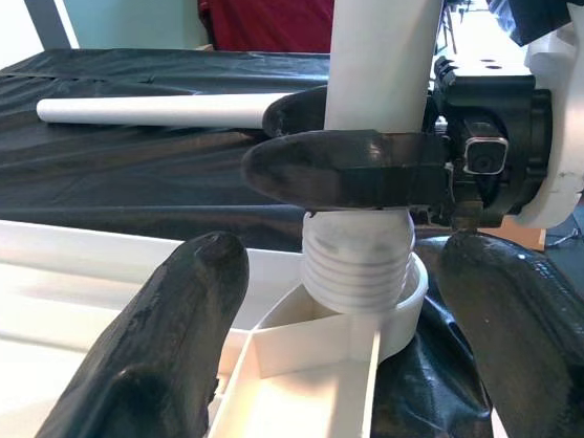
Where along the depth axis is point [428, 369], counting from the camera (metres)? The camera is 0.195 metres from point [428, 369].
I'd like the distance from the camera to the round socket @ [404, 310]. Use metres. It's roughly 0.193 metres from the lens.
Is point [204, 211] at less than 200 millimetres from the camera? nope
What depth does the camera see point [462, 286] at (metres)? About 0.089 metres.
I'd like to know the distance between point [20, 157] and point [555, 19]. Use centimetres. I get 44.3 centimetres.
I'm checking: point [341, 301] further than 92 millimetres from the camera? yep
